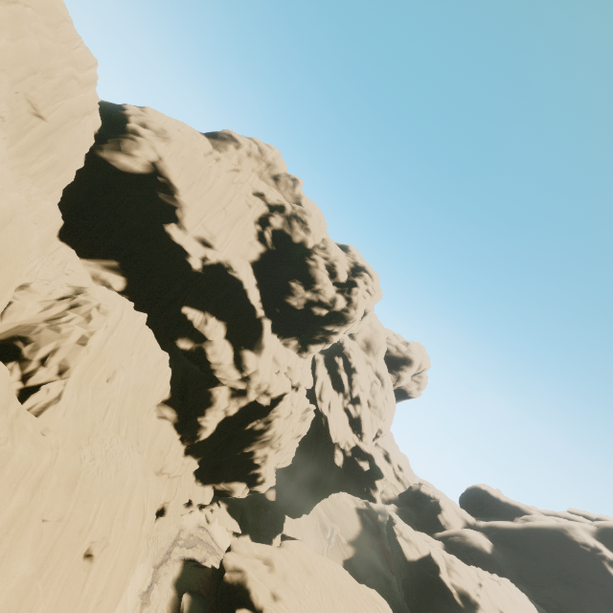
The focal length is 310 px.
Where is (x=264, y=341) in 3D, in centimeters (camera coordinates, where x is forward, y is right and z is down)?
(3584, -487, 409)

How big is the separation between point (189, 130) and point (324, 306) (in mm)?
27255

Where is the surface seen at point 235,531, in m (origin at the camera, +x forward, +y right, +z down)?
(41.38, -9.63, 30.32)

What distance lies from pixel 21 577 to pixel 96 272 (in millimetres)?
25885

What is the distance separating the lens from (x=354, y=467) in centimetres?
5206

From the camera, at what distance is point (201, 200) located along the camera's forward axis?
3269 centimetres

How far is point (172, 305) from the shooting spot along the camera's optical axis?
32469 mm

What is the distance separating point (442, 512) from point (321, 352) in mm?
57761

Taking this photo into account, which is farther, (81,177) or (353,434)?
(353,434)

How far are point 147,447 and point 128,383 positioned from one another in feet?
27.5

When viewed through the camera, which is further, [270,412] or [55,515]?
[270,412]

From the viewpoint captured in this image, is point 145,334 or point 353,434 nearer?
point 145,334

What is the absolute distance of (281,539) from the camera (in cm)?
5222

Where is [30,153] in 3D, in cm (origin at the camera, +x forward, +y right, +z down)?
(2148, -1937, -1071)

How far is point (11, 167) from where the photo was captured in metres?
19.7

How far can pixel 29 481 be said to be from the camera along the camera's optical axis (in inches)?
376

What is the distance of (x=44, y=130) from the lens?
22.0 meters

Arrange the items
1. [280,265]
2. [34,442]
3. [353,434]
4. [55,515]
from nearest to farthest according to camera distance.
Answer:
[34,442], [55,515], [280,265], [353,434]

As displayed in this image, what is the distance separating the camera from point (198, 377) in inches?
1328

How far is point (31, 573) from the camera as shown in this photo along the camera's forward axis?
28.8 feet

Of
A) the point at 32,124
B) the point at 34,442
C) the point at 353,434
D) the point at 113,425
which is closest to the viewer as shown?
the point at 34,442

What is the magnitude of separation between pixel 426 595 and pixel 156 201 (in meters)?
67.2

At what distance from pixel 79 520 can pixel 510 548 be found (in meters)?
95.6
